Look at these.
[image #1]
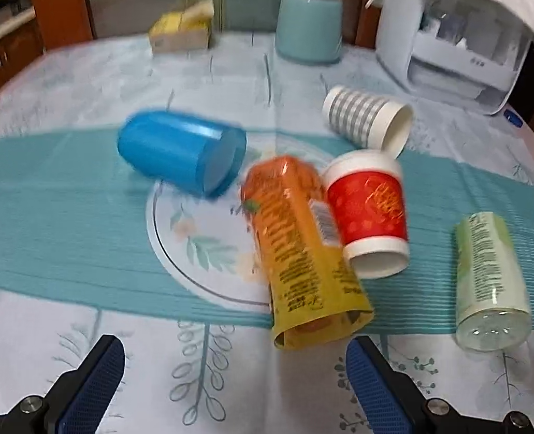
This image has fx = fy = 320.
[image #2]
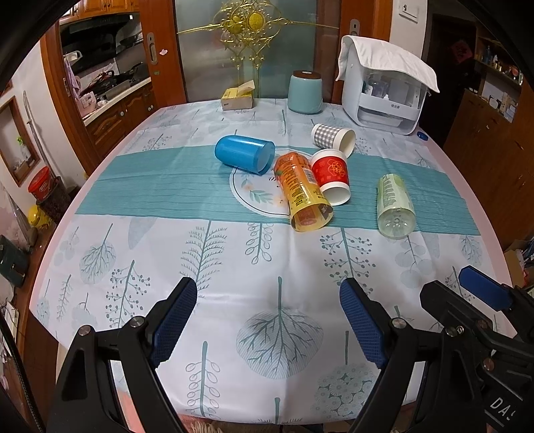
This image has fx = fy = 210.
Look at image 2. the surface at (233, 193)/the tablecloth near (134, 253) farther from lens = surface at (233, 193)
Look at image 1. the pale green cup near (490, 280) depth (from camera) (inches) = 7.3
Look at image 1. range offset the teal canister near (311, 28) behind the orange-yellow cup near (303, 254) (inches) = 10.6
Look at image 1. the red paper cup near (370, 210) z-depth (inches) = 8.3
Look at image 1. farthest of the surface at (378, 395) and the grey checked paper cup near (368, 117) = grey checked paper cup near (368, 117)
